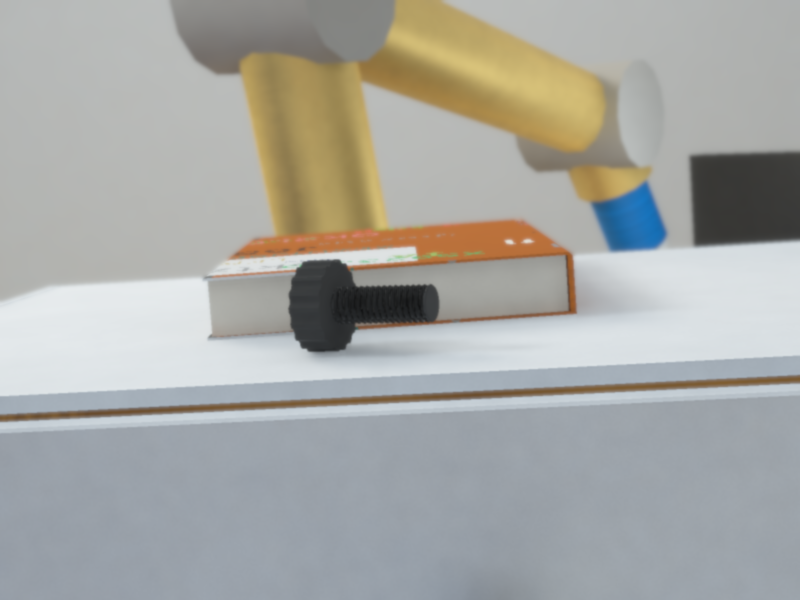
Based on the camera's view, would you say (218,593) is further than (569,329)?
No

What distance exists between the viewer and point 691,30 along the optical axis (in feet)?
13.23

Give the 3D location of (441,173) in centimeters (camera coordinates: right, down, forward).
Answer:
(12.5, -38.2, 429.1)

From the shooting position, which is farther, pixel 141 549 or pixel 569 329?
pixel 569 329

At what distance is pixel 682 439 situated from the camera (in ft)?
1.22

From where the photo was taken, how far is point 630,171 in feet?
4.35

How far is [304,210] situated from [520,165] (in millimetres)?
3344

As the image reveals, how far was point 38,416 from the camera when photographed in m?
0.66

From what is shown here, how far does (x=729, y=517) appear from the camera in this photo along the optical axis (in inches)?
14.69

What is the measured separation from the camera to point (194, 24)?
905mm

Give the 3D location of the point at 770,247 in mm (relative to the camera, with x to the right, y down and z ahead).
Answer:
(173, -25, 665)

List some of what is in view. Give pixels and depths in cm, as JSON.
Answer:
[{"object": "book", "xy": [439, 256], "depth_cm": 50.4}]

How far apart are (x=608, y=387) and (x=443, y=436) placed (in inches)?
12.84

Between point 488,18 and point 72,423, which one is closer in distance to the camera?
point 72,423

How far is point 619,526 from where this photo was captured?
1.237 feet

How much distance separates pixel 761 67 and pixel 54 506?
12.578 feet

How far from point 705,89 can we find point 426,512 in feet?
12.53

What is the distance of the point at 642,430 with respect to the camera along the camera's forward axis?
0.37 metres
